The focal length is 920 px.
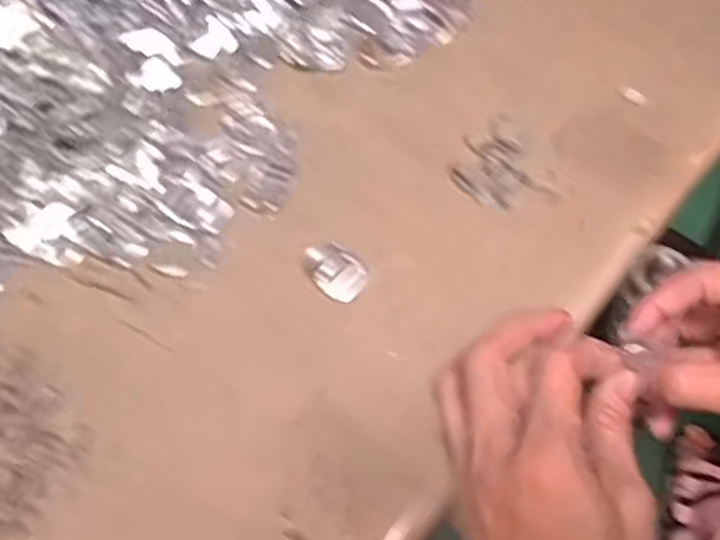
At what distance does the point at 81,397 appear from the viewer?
0.570 m

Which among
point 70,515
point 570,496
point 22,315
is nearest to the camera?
point 570,496

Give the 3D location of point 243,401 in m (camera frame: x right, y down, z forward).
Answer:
(-0.066, 0.076, 0.565)

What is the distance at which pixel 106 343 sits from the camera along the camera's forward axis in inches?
23.10

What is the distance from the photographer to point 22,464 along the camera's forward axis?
0.553m

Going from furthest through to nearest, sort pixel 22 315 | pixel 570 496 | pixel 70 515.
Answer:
pixel 22 315, pixel 70 515, pixel 570 496

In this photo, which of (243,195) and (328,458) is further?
(243,195)

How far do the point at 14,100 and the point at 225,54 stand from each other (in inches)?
5.67

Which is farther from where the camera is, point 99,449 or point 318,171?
point 318,171

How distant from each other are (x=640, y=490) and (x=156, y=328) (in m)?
0.347

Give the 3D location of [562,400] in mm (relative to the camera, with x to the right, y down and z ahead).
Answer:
(73, 47, 330)

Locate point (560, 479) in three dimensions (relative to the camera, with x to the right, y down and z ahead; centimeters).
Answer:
(6.9, 7.1, 31.4)

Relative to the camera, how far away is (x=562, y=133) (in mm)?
619

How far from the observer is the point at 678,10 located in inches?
26.23

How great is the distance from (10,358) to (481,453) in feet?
1.144

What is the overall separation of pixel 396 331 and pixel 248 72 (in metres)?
0.235

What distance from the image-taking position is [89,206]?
0.621 metres

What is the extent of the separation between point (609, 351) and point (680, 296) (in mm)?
37

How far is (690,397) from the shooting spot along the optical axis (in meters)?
0.351

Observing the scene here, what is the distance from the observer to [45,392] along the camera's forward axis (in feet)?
1.878

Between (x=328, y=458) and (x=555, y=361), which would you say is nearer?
(x=555, y=361)

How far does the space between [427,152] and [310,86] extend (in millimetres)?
104

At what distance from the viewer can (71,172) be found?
0.627 metres
